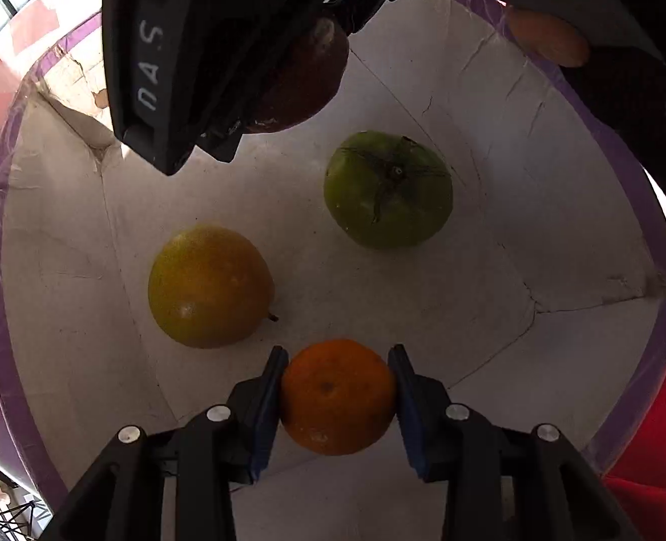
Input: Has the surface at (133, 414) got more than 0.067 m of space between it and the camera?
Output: Yes.
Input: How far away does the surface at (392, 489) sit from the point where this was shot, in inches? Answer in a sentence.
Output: From the lens, the surface at (392, 489) is about 4.2 in away.
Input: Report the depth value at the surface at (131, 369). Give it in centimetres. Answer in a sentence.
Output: In camera coordinates, the surface at (131, 369) has a depth of 15.0 cm.
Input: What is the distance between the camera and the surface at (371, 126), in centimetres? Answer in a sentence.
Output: The depth of the surface at (371, 126) is 20.2 cm.
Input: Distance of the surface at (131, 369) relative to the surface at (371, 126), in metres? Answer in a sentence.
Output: The surface at (371, 126) and the surface at (131, 369) sit about 0.223 m from each other.
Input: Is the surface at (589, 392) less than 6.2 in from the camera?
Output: Yes.
